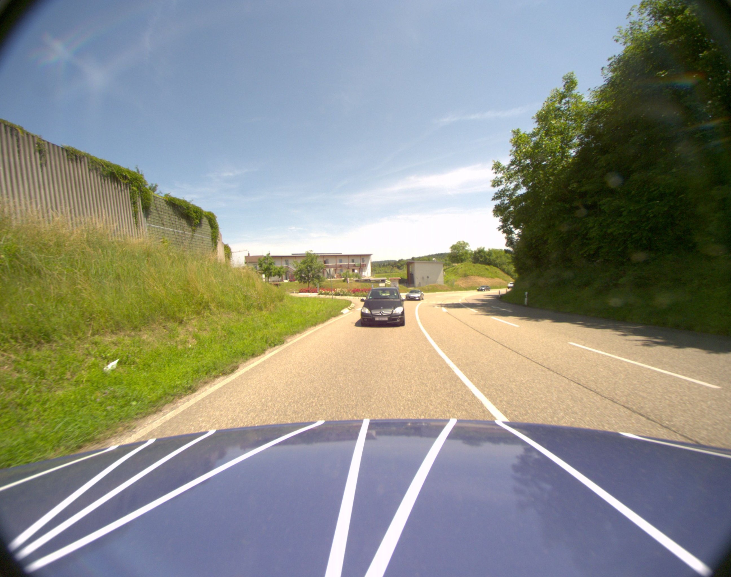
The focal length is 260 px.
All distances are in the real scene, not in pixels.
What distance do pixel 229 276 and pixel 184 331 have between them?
14.6ft

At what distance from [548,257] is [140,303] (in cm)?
2548

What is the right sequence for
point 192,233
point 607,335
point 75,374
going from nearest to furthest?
point 75,374
point 607,335
point 192,233

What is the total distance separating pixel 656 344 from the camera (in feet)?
26.4

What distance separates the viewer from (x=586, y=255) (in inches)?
632

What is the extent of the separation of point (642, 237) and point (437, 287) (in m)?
45.9

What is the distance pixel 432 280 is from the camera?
6256cm

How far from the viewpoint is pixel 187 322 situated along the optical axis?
282 inches

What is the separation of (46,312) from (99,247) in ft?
12.6

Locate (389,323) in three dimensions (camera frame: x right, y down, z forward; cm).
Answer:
(97, 139, 1105)

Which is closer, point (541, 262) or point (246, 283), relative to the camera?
point (246, 283)

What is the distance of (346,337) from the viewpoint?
873cm

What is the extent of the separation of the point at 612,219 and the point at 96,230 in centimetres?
2243

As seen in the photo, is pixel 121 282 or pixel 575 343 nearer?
pixel 121 282

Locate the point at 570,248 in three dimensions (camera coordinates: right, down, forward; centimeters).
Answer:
(1410, -296, 1778)

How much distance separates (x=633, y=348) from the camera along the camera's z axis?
25.1ft

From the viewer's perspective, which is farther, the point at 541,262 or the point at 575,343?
the point at 541,262

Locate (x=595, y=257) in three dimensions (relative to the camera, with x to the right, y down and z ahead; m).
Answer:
(12.97, -1.94, 14.57)

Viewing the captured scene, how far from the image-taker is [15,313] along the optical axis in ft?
13.8

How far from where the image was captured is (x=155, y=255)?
31.3 ft

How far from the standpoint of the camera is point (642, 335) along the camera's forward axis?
9489mm

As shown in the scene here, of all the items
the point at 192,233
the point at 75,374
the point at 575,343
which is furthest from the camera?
the point at 192,233

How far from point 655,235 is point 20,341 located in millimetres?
20922
